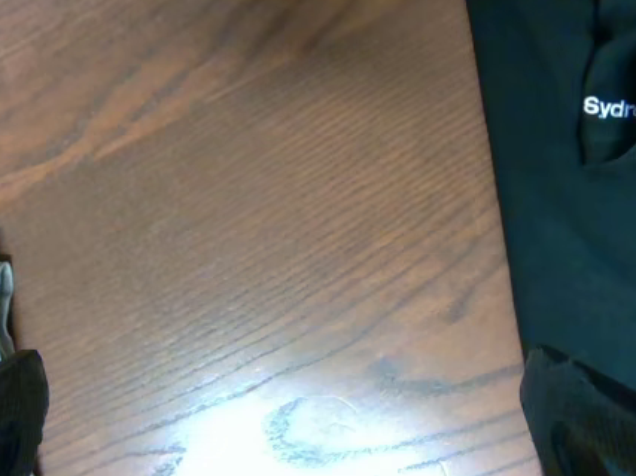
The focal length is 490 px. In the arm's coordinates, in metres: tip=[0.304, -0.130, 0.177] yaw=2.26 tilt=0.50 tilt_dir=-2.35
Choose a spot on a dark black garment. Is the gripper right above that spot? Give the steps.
Dark black garment: pixel (617, 27)
Where the gripper would land: (298, 293)
Offset right in the picture ≈ 0.171 m
Offset up in the picture ≈ 0.148 m
Picture right, in the arm's axes = (cos(yaw), sin(yaw)) = (cos(2.26), sin(2.26)) = (-0.636, 0.772)
Picture up, in the arm's axes = (-sin(yaw), cos(yaw)) = (-0.772, -0.636)
Move = offset right × picture right + offset up × picture up = 0.171 × (-0.636, 0.772) + 0.148 × (-0.772, -0.636) = (-0.223, 0.038) m
Target = tip + move = (0.304, -0.130) + (-0.223, 0.038) = (0.081, -0.092) m
Distance to move = √((-0.223)² + 0.038²) = 0.226 m
Lined up (within 0.02 m)? 0.226 ≥ 0.02, so no
